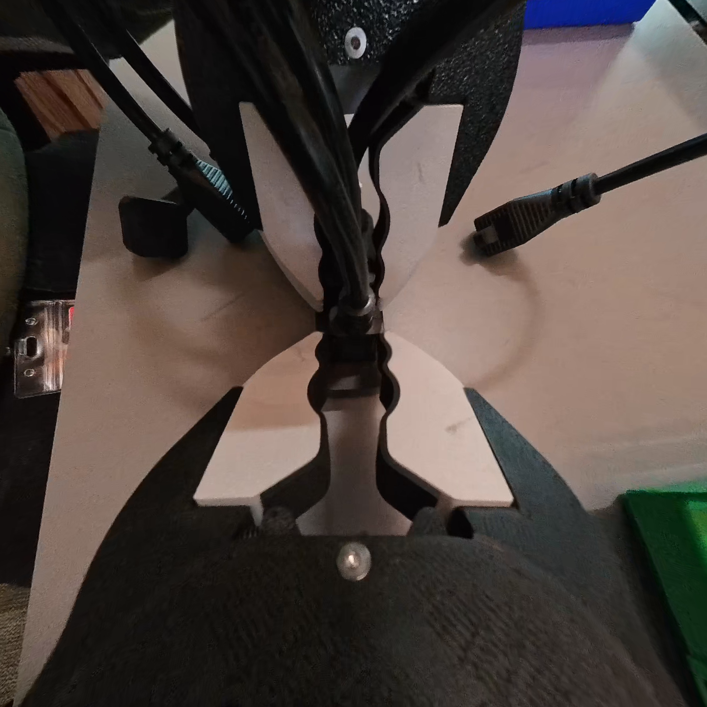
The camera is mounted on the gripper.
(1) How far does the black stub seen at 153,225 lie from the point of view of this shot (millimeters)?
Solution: About 180 millimeters.
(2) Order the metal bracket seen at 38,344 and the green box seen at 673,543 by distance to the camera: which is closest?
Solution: The green box.
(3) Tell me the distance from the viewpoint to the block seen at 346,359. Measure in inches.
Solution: About 5.8 inches.
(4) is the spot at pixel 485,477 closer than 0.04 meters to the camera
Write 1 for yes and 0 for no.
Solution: 0
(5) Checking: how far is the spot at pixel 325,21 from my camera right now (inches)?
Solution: About 2.9 inches.
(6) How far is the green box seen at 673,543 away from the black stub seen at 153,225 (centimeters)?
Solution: About 30.2 centimeters.
